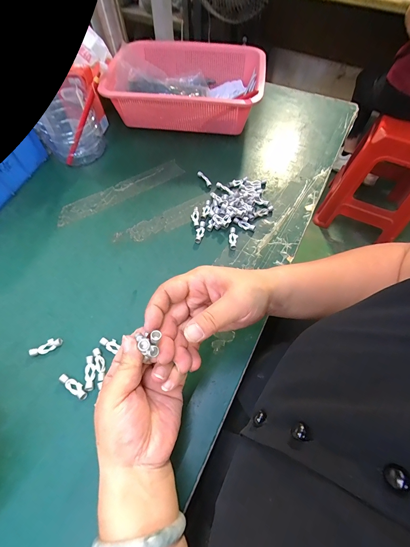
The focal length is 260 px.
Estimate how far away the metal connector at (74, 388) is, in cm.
28.9
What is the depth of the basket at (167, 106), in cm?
52.0
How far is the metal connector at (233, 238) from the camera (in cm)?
38.8
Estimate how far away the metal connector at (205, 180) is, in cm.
44.9
